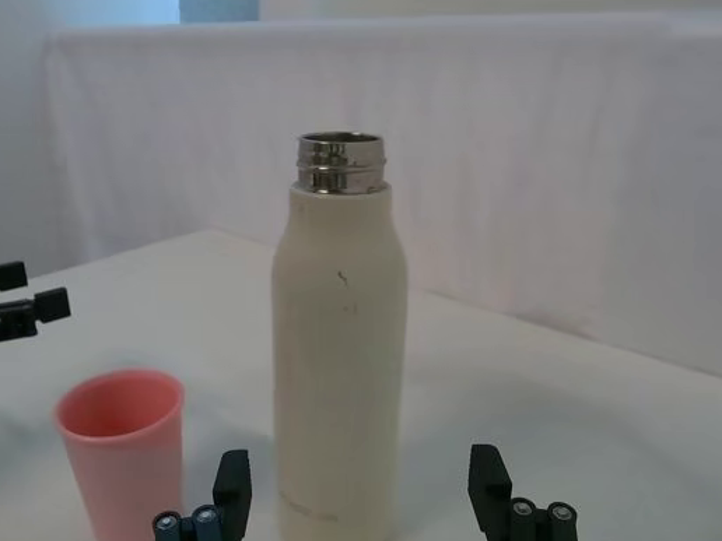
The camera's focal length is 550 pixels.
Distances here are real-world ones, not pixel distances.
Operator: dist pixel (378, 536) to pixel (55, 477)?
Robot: 21.7cm
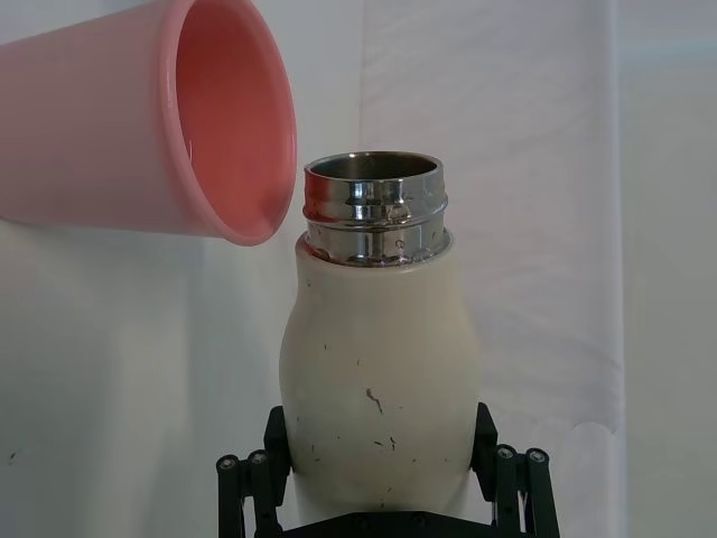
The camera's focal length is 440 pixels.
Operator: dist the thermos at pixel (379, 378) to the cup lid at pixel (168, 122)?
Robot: 8.3cm
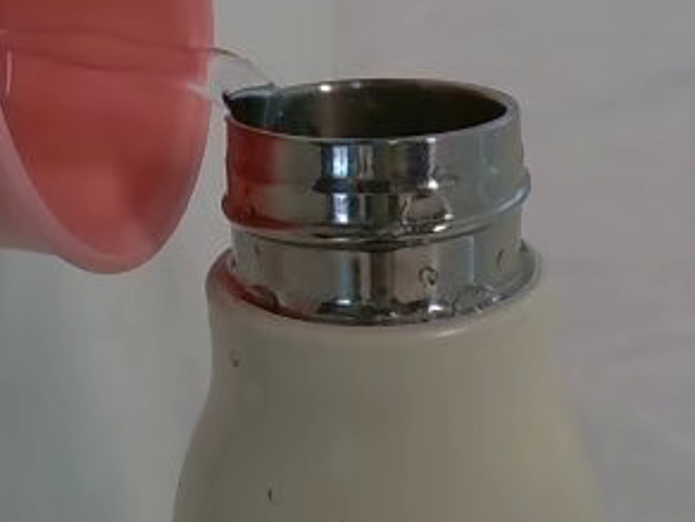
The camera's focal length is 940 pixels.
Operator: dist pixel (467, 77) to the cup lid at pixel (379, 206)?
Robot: 44.4cm
